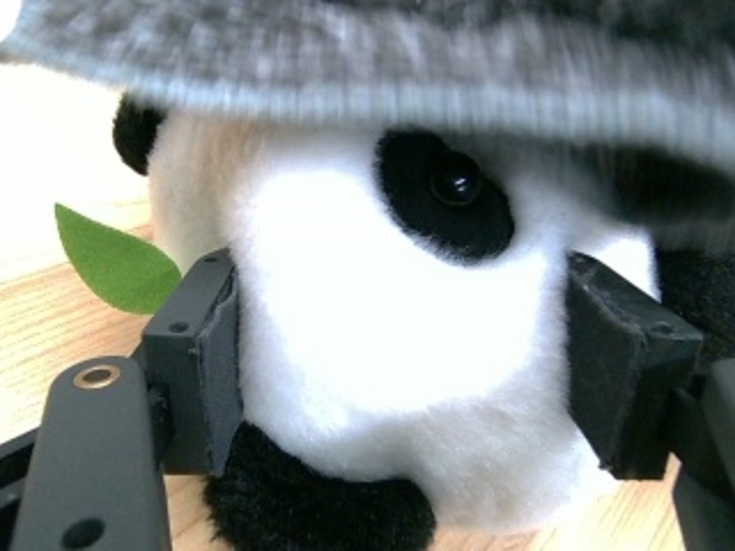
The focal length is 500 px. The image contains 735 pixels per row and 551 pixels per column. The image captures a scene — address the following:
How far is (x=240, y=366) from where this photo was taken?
8.6 centimetres

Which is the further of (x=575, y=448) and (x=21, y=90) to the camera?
(x=21, y=90)

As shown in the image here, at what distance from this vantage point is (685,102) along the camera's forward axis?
7.7cm

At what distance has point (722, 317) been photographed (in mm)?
99

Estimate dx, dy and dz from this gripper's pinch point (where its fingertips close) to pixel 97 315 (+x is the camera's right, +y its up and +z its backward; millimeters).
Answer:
(-83, -4, -29)

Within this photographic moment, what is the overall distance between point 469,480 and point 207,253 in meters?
0.066

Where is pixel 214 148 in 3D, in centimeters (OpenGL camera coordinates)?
(-2.9, 2.4, -9.4)

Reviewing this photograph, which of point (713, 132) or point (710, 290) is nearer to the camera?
point (713, 132)

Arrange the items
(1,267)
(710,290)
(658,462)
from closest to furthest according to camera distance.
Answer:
(658,462)
(710,290)
(1,267)

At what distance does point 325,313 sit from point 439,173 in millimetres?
31

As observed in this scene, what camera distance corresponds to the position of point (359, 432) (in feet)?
0.277

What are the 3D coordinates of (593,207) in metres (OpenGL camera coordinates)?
(0.041, 0.012, -0.092)

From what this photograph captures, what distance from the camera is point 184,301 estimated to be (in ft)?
0.255

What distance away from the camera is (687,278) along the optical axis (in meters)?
0.099

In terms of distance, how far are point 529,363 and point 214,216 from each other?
0.064 m

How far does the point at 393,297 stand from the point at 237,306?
0.027 meters

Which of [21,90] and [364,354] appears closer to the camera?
[364,354]

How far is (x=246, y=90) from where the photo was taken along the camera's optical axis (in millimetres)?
78

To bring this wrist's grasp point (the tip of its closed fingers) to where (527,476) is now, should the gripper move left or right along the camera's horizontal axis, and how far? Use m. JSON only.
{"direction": "right", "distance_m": 0.025}

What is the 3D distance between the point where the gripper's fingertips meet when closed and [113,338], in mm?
82

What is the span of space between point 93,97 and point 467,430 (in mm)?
192

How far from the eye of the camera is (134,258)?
11.3 cm

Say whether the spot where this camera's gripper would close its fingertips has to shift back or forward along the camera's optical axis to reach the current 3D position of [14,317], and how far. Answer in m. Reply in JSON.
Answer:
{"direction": "forward", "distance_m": 0.020}

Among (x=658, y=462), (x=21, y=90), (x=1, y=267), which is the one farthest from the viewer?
(x=21, y=90)

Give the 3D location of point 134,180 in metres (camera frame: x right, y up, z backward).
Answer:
(-0.084, 0.034, -0.176)

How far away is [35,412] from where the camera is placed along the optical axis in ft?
0.403

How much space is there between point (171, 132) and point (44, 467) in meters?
0.072
